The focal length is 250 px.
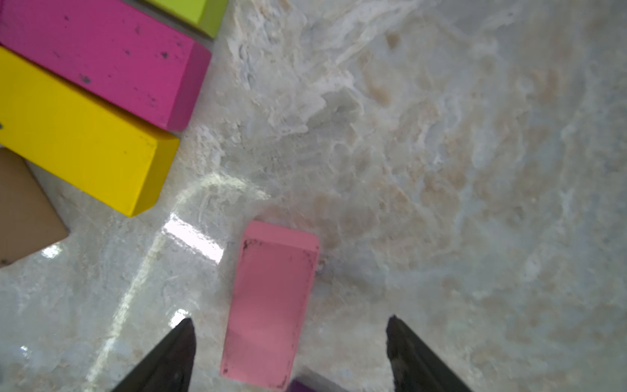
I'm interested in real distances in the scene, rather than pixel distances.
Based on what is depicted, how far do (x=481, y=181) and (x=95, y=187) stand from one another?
0.144 metres

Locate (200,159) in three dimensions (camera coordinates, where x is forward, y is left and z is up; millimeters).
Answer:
(97, 46, 14)

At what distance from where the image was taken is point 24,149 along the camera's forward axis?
0.081m

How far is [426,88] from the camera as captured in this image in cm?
9.3

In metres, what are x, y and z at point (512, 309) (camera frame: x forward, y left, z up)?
(0.114, -0.083, -0.044)

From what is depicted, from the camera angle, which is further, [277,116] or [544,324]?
[544,324]

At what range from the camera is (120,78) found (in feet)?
0.249

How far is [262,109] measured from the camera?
94 millimetres

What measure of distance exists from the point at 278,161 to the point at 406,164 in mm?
50

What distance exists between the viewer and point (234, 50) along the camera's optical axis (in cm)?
8.8

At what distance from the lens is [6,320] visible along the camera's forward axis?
0.114 meters

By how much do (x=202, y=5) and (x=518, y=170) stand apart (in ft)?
0.402

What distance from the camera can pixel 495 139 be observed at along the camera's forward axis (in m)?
0.097

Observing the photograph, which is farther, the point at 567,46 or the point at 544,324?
the point at 544,324

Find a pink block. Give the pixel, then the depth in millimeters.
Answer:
(270, 305), 96 millimeters

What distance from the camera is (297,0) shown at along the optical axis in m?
0.086

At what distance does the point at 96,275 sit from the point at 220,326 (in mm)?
61
